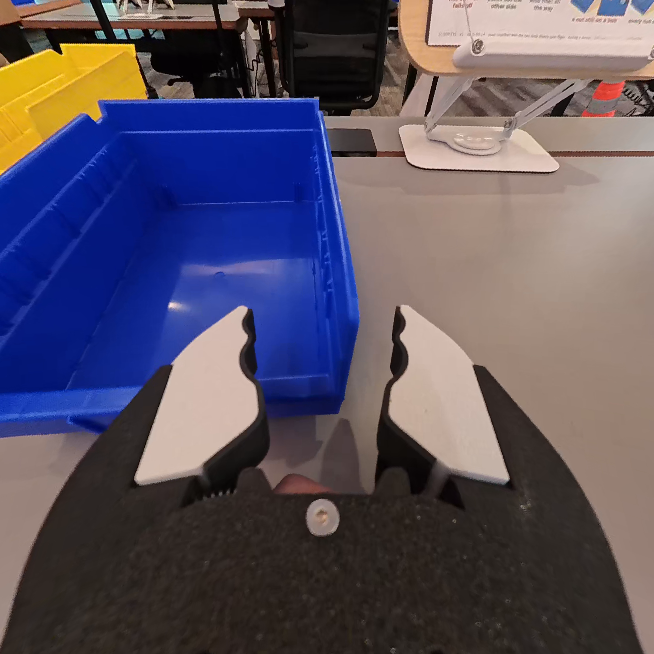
camera depth of pixel x=103, y=403: 13 cm
3D distance between the blue bin seen at x=212, y=283 and pixel x=565, y=311: 32 cm
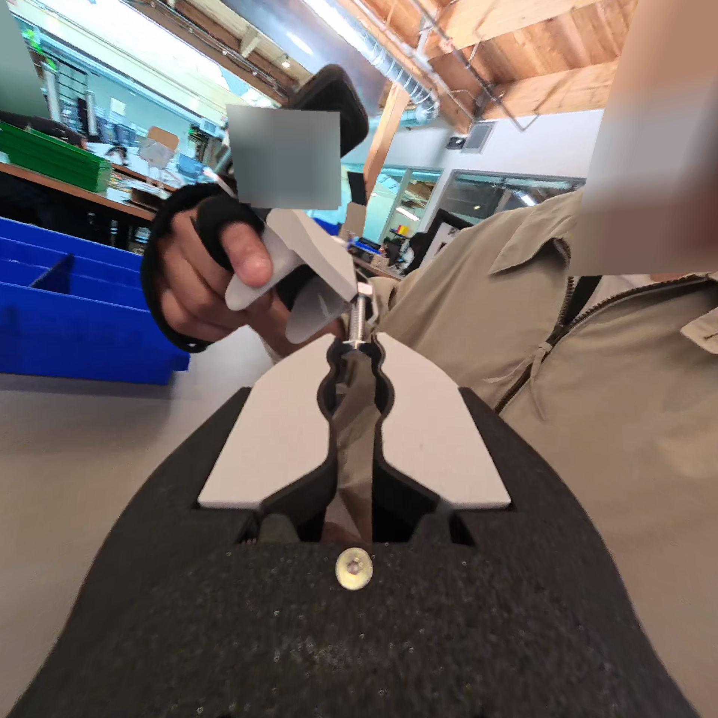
camera depth of pixel x=394, y=6: 317 cm
3D distance between the desk seen at x=77, y=447 and the bolt seen at x=358, y=324: 30 cm
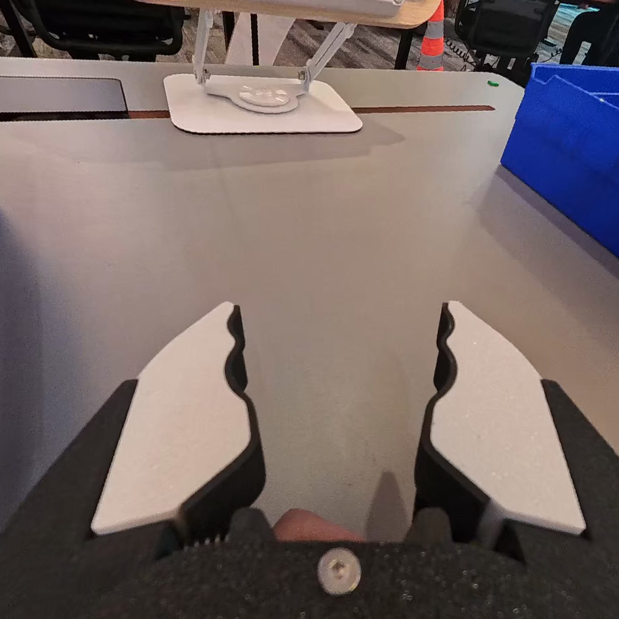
camera depth of the grey table seen at x=334, y=226: 31 cm
3D distance between the grey table seen at x=334, y=226 and the white stand seen at x=264, y=102: 23 cm
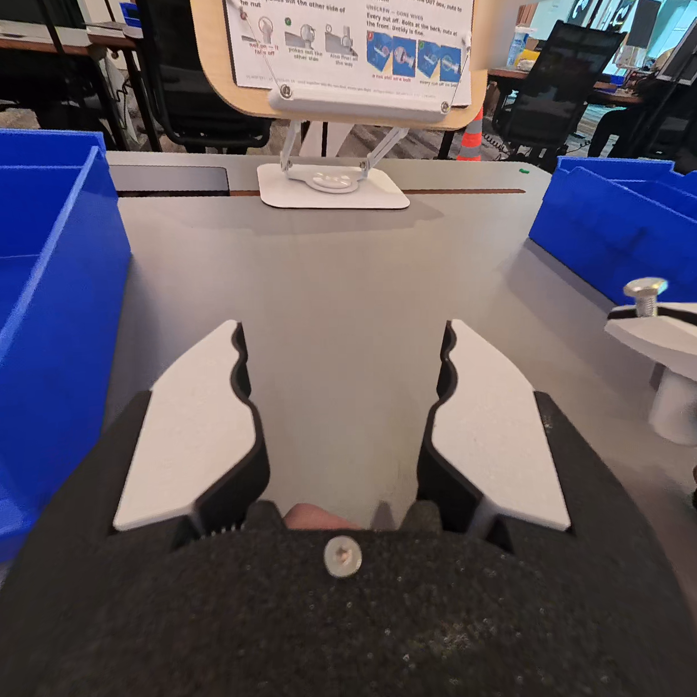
camera depth of the table seen at x=338, y=271: 34 cm
3D distance between pixel x=643, y=689 and the blue bin seen at x=38, y=291: 20 cm
